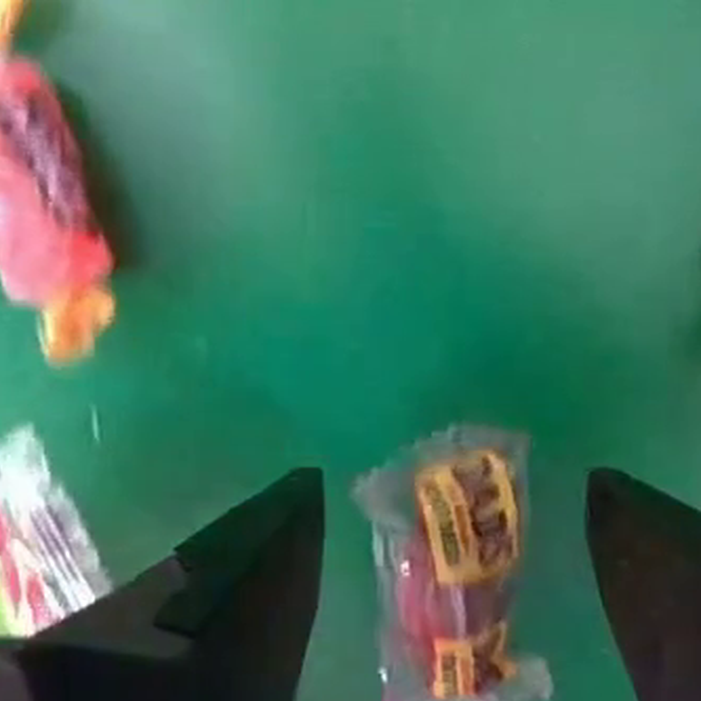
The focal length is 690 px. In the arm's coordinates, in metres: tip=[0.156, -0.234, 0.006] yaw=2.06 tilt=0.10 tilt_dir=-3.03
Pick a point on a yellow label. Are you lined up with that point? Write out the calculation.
Yellow label: pixel (466, 487)
Spot straight below the gripper: (463, 498)
Error right in the image ~ 0.001 m
Error up in the image ~ 0.002 m
Image right, in the arm's axes = (cos(yaw), sin(yaw)) = (cos(2.06), sin(2.06)) = (-0.470, 0.883)
Image up, in the arm's axes = (-sin(yaw), cos(yaw)) = (-0.883, -0.470)
Move = error right * image right + error up * image up = 0.001 * (-0.470, 0.883) + 0.002 * (-0.883, -0.470) = (-0.002, 0.000) m
Target = tip + move = (0.156, -0.234) + (-0.002, 0.000) = (0.154, -0.234) m
Length of the move = sqrt((-0.002)**2 + 0.000**2) = 0.002 m
Lined up (within 0.02 m)? 0.002 < 0.02, so yes
